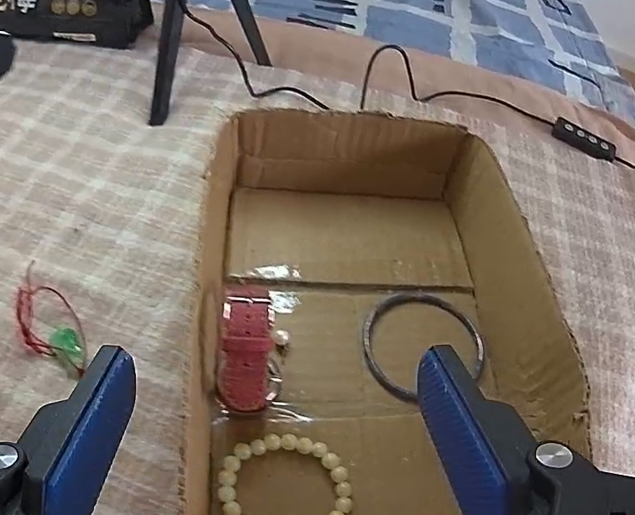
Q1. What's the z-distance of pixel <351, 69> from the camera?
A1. 46.7 cm

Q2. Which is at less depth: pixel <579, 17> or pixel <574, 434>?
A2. Pixel <574, 434>

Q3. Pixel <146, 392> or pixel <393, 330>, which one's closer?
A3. Pixel <146, 392>

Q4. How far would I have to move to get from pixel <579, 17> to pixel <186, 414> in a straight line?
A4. 92.8 cm

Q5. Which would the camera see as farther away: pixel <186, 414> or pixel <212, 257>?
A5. Pixel <212, 257>

